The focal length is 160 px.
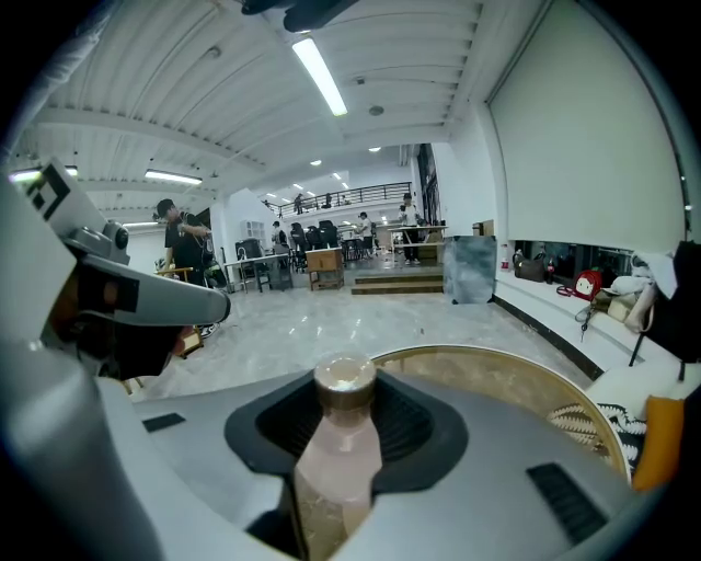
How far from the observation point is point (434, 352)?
1.309 feet

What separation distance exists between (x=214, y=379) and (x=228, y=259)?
389.9 cm

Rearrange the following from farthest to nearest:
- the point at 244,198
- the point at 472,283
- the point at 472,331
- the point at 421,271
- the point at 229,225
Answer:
the point at 244,198
the point at 229,225
the point at 421,271
the point at 472,283
the point at 472,331

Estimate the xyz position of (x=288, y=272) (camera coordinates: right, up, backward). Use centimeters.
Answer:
(-138.5, 28.3, -350.5)

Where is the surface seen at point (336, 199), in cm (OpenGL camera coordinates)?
(-43.7, 253.3, -458.7)

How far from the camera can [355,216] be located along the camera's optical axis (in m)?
4.712

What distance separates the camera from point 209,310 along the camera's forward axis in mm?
97

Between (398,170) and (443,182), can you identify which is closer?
(443,182)

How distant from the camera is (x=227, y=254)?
3.696 metres

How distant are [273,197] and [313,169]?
5.259ft

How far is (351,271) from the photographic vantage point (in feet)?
10.812

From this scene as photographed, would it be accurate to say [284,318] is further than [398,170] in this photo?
No

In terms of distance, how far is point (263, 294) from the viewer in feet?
10.506

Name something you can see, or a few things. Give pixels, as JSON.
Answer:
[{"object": "small pale pink container", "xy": [341, 454]}]

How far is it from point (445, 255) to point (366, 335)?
1.553 meters

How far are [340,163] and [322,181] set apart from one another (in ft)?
2.327

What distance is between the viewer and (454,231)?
9.317 feet

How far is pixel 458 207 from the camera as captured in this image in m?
2.484
